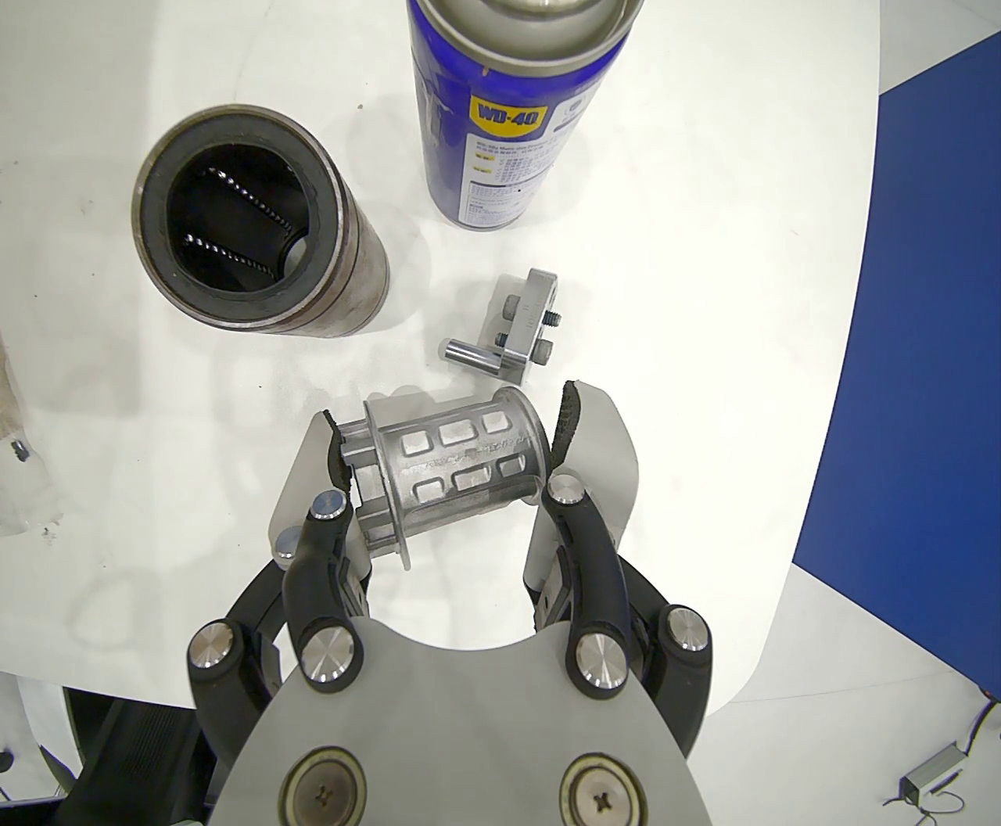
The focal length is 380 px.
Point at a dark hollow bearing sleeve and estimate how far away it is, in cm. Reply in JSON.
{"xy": [257, 228], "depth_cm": 11.5}
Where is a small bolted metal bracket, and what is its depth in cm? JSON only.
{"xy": [516, 332], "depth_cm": 13.5}
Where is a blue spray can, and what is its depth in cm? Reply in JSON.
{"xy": [510, 111], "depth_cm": 7.5}
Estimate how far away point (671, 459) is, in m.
0.17
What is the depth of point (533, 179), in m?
0.11
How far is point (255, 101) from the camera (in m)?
0.14
